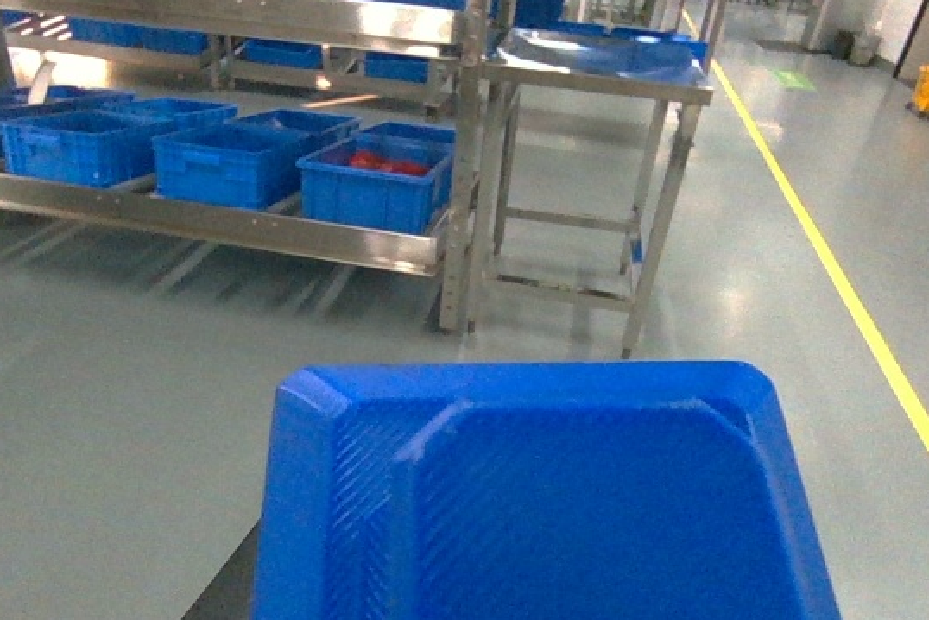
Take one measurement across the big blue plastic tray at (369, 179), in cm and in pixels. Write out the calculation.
True size ~ 38.2 cm
Endpoints: (302, 170), (443, 191)
Apparent size = sqrt((443 - 302)**2 + (191 - 170)**2) = 143 px
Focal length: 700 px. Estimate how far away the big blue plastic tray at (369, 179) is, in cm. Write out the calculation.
Distance = focal length * true size / apparent size = 700 * 38.2 / 143 = 187.0 cm
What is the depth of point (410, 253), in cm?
182.1
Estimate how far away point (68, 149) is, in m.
1.896
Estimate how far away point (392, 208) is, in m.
1.807
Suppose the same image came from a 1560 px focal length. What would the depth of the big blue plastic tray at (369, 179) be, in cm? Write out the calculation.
Distance = focal length * true size / apparent size = 1560 * 38.2 / 143 = 416.7 cm
